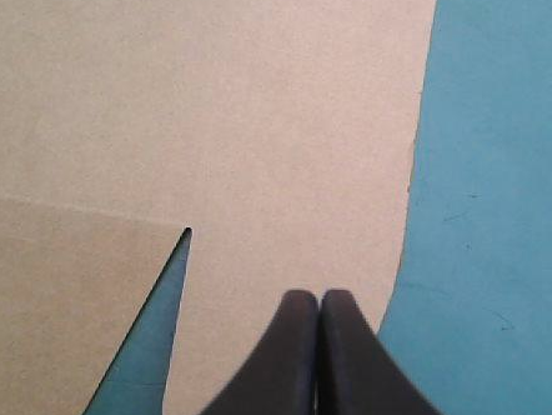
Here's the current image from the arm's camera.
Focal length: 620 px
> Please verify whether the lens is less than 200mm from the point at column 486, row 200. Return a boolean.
false
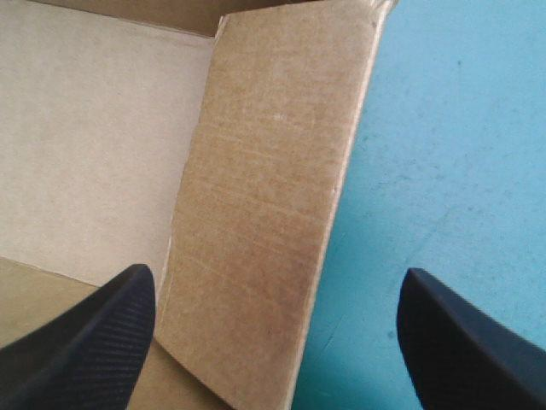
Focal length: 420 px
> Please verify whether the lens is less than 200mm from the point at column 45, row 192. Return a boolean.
false
